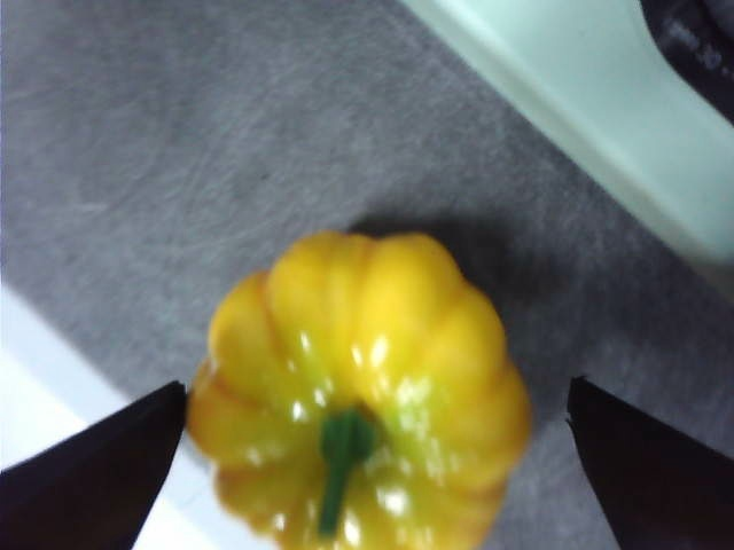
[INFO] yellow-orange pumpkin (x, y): (x=357, y=384)
